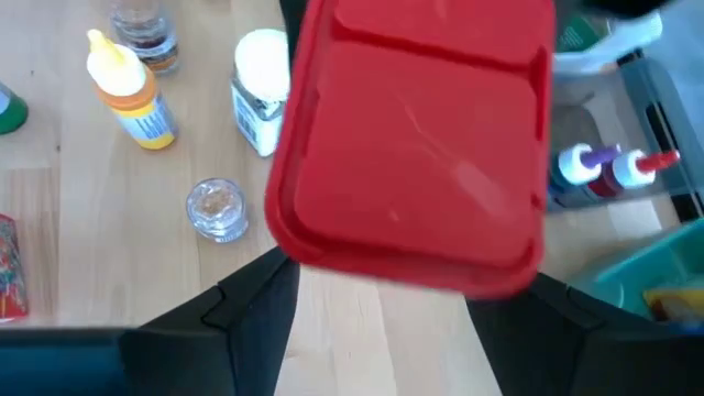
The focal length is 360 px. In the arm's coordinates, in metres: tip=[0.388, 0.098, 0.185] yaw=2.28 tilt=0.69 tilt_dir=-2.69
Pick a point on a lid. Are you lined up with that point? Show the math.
Lid: at (329, 248)
Going straight down, the gripper lands at: (384, 256)
Gap right in the picture ≈ -0.025 m
Gap up in the picture ≈ -0.006 m, after correcting for the viewing angle (in raw pixels, the point is above the landing spot)
Picture right, in the arm's axes = (cos(yaw), sin(yaw)) = (cos(2.28), sin(2.28)) = (-0.651, 0.759)
Picture up, in the arm's axes = (-sin(yaw), cos(yaw)) = (-0.759, -0.651)
Move = gap right * picture right + gap up * picture up = -0.025 * (-0.651, 0.759) + (-0.006) * (-0.759, -0.651) = (0.021, -0.015) m
Target = tip + move = (0.388, 0.098) + (0.021, -0.015) = (0.409, 0.083) m
Length of the move = sqrt(0.021^2 + (-0.015)^2) = 0.026 m
Lined up (within 0.02 m)? 0.026 >= 0.02, so no
